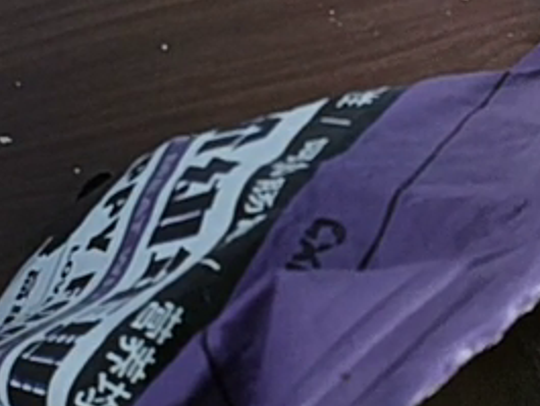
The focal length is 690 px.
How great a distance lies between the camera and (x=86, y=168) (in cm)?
42.8

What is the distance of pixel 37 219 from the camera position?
40.5cm

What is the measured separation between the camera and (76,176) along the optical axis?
42.4 centimetres

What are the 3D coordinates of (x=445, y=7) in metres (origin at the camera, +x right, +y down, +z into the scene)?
(0.155, -0.168, 0.571)

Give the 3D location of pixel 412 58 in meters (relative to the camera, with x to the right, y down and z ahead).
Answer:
(0.115, -0.114, 0.532)

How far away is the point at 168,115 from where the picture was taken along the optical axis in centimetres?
46.1

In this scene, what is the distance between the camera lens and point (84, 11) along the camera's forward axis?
494 mm

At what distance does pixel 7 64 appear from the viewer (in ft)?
1.500

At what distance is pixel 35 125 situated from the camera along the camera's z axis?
17.20 inches

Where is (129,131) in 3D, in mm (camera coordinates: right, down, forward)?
(-94, -47, 448)

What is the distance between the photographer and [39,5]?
490mm

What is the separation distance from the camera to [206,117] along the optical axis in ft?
1.529

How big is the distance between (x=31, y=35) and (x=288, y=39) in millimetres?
196
